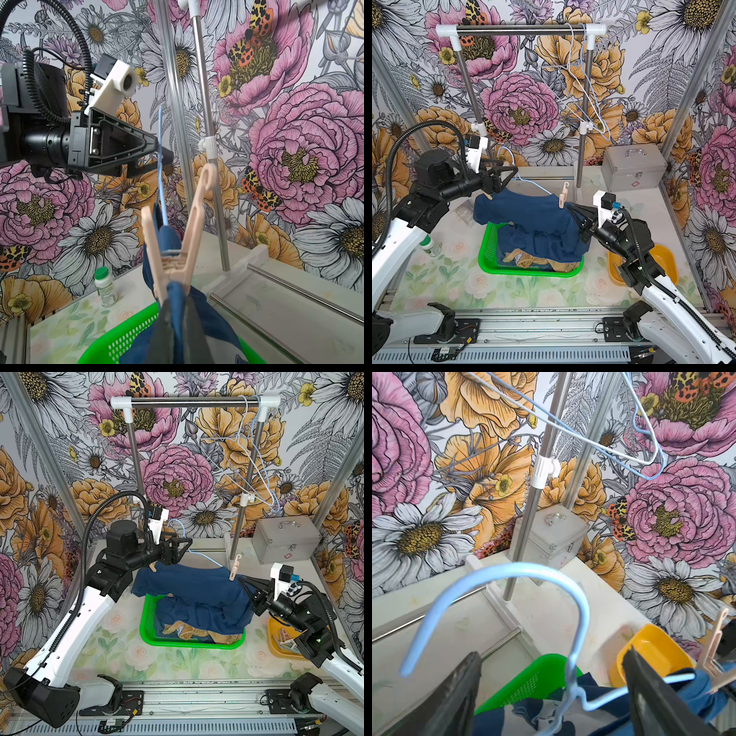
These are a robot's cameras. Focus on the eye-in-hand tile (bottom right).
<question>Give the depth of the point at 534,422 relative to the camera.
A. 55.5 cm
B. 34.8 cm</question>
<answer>A</answer>
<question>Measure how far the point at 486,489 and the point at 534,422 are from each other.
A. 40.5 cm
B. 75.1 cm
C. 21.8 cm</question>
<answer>C</answer>
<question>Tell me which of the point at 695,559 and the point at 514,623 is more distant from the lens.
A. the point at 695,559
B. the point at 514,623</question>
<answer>A</answer>
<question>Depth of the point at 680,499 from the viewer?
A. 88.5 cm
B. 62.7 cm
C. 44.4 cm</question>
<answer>B</answer>
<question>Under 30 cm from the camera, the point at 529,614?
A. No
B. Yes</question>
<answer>A</answer>
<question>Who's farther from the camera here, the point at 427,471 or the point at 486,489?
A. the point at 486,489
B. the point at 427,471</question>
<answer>A</answer>
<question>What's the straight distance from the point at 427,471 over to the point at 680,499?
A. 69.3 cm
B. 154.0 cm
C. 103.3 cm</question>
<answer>A</answer>
